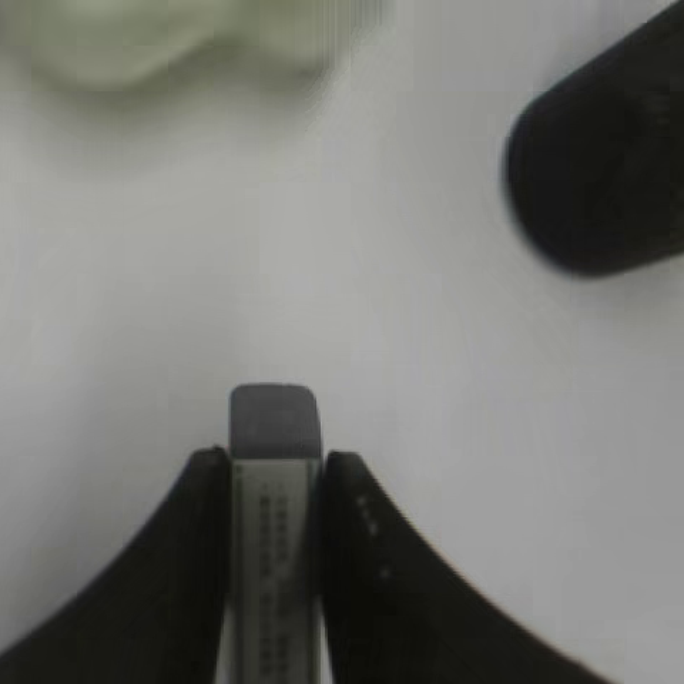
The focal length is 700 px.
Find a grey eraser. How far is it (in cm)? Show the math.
Pixel: (272, 499)
Opposite edges: (231, 533), (311, 533)
Size in pixels = 311 - 231 = 80 px
Real size ≈ 1.2 cm
Distance = focal length × real size / size in pixels = 700 × 1.2 / 80 = 10.5 cm
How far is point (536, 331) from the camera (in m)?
0.29
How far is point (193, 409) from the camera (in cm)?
24.0
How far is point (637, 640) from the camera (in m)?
0.28
